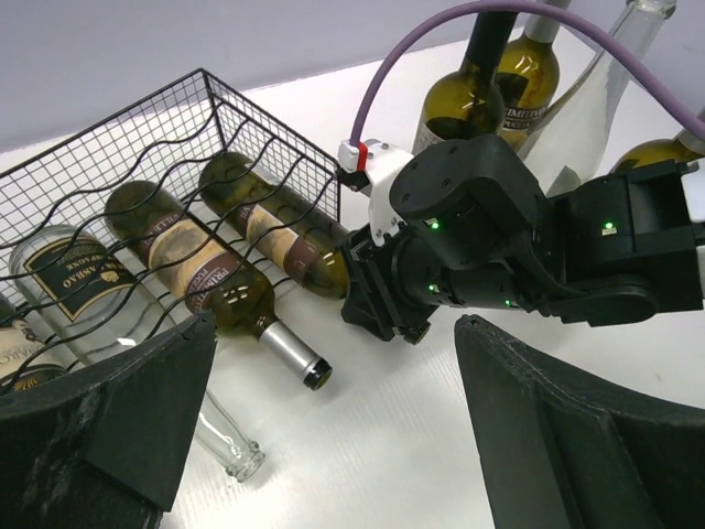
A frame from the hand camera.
**How far ahead of your fingertips is the wine bottle at [300, 248], counting only the way the gripper faces in centimetres?**
20.4

**If the gripper were to line up with the wine bottle at [300, 248], would it shift left or right?**
left

**What's the left-right separation from the fingertips to the brown label at [182, 237] in centimetres? Positive means right.**
-16.0

